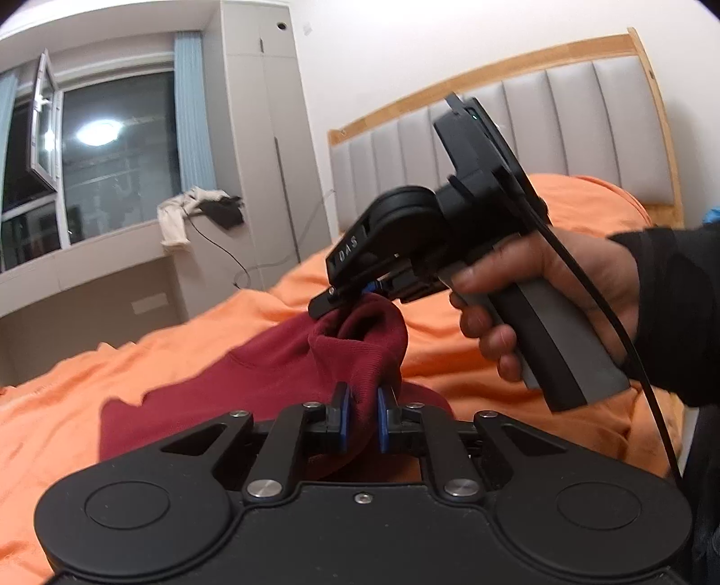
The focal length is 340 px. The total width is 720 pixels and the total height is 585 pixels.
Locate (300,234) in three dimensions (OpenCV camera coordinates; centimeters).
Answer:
(-41.5, -49.1, 203.2)

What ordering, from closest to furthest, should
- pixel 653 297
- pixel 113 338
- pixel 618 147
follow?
pixel 653 297, pixel 618 147, pixel 113 338

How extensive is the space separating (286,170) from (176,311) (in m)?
1.180

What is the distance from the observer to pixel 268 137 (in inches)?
71.83

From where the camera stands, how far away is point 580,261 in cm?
15.6

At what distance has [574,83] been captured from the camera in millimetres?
664

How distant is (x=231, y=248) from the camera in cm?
175.2

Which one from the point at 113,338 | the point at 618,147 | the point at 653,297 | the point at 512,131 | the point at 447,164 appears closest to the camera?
the point at 653,297

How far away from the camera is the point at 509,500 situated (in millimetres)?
57

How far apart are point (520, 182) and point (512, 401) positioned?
0.597 ft

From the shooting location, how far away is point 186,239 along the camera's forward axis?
4.932ft

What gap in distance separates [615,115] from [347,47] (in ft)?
5.186

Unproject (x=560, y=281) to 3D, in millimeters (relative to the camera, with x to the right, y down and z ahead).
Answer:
(107, -18, 165)

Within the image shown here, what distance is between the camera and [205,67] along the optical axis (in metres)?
1.757

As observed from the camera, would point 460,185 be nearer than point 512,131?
Yes

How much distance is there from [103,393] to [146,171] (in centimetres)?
245.2

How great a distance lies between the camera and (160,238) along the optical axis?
1500mm

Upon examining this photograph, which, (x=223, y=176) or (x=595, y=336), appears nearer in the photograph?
(x=595, y=336)

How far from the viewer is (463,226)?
18.3 centimetres

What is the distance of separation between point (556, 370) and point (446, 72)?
1.517m

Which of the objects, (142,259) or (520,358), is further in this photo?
(142,259)

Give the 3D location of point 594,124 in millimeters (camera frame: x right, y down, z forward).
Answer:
(639, -529, 674)

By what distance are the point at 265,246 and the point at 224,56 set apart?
1320 millimetres
